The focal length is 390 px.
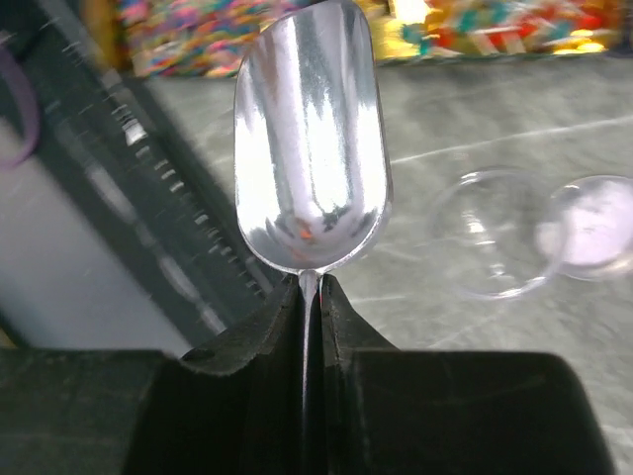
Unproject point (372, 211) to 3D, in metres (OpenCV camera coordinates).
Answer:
(0.017, -0.008, 0.134)

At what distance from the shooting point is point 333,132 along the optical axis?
0.450ft

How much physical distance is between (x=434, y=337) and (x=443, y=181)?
0.152m

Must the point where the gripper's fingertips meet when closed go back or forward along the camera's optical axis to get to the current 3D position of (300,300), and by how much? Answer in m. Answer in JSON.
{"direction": "back", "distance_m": 0.034}

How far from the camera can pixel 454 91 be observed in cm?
29.5

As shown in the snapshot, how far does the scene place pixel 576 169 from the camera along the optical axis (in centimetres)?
29.6

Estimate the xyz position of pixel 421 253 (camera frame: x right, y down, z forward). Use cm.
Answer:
(8.7, 1.6, 34.5)

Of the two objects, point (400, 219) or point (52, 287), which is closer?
point (400, 219)

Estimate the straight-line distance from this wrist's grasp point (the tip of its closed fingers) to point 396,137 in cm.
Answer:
20.3

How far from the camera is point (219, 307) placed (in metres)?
0.408

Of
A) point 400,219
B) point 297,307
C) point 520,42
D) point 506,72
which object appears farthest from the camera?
point 400,219

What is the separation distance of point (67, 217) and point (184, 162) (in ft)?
0.508

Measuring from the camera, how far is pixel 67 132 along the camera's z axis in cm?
37.2

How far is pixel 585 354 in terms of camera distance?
0.347 meters

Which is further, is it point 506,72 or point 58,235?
point 58,235

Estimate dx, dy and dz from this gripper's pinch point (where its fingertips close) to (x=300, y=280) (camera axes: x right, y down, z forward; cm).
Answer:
(-0.3, -0.3, -1.7)

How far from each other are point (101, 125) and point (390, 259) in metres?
0.298

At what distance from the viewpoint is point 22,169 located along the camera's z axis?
39.8 cm

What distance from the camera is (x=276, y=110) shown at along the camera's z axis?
13.8cm

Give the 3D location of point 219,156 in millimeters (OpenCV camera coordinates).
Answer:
(-96, -71, 353)

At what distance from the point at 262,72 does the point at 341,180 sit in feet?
0.159

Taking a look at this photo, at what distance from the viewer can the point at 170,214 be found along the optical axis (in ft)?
1.253

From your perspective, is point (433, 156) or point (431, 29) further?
point (433, 156)

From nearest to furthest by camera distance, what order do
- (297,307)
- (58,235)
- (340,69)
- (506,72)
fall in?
(297,307), (340,69), (506,72), (58,235)

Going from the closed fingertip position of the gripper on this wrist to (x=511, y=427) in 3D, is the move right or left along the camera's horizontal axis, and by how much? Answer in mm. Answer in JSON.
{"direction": "right", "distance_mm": 21}

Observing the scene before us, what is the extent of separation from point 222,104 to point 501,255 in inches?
10.78

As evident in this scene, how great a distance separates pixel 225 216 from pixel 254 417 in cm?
33.5
